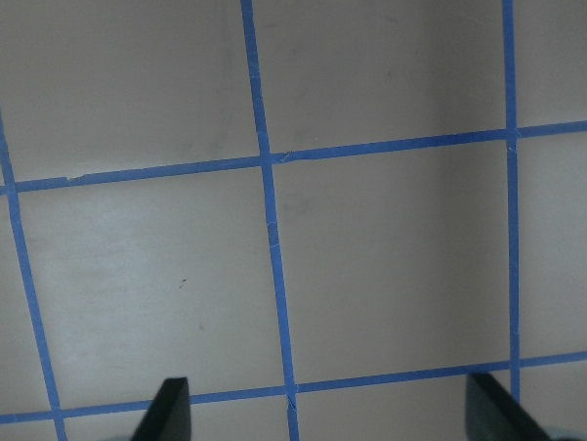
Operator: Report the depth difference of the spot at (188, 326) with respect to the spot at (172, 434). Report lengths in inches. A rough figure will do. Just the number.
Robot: 13
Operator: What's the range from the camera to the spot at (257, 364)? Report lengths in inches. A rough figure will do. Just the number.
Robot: 19
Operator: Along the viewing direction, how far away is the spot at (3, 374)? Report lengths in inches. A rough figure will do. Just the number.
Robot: 18
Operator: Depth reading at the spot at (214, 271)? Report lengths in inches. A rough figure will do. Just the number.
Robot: 18
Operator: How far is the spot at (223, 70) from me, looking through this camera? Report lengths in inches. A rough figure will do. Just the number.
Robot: 17
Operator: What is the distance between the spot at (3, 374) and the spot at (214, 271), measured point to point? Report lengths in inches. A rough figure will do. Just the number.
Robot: 10
